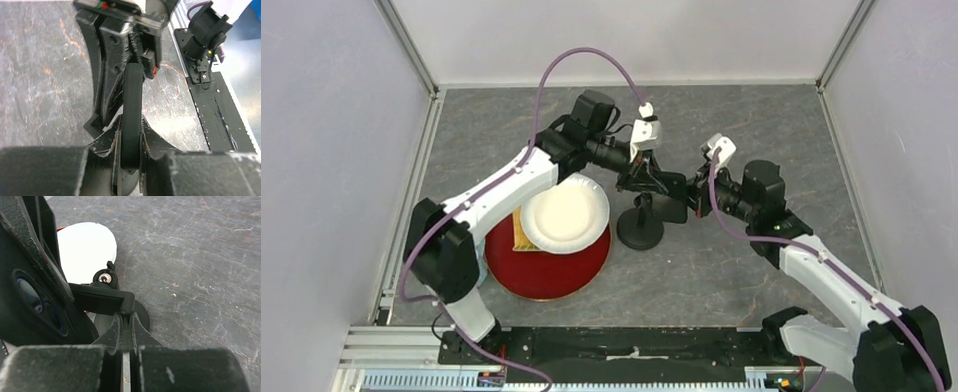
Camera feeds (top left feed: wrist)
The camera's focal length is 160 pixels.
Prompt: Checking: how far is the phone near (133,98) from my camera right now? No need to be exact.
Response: Somewhere near 11 centimetres.

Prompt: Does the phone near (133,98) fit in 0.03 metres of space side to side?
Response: Yes

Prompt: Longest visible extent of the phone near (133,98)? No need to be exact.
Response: 7 centimetres, roughly.

